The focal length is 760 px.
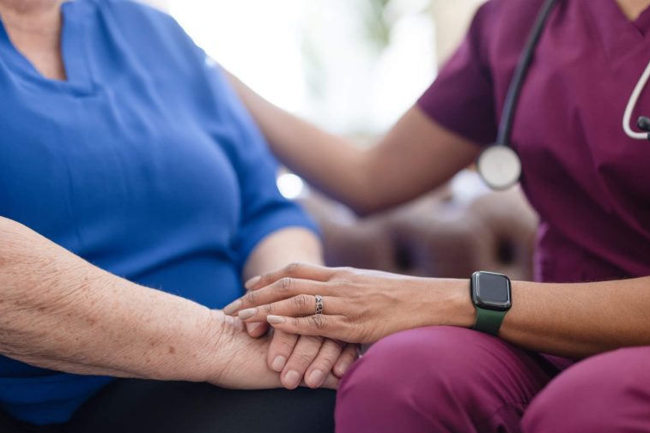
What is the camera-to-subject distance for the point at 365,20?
2.52 metres

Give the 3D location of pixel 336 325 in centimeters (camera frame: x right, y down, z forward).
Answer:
(1, 13, 90)

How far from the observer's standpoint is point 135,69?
1150mm

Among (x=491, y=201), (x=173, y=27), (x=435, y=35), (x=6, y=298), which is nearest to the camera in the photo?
(x=6, y=298)

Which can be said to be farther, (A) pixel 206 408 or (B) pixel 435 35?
(B) pixel 435 35

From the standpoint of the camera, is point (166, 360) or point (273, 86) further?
point (273, 86)

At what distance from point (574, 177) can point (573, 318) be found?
27 cm

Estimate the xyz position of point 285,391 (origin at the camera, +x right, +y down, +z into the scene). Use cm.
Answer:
(-5, 22, 94)

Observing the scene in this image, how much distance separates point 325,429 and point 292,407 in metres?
0.05

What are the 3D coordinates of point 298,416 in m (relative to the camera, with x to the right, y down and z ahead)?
(-0.03, 0.24, 0.91)

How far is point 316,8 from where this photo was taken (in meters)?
2.58

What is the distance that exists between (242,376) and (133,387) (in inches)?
6.1

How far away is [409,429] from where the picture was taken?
73 cm

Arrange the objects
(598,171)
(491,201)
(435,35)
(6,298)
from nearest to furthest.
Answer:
1. (6,298)
2. (598,171)
3. (491,201)
4. (435,35)

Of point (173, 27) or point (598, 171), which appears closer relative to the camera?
point (598, 171)

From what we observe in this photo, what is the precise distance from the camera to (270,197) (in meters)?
1.26

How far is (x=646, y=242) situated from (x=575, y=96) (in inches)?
8.6

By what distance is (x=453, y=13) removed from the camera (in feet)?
8.17

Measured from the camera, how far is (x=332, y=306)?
0.90m

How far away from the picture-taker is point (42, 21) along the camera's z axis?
1100mm

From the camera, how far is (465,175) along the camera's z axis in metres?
1.85

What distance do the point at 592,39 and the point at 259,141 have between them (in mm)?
544

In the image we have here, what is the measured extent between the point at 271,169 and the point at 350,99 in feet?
4.45
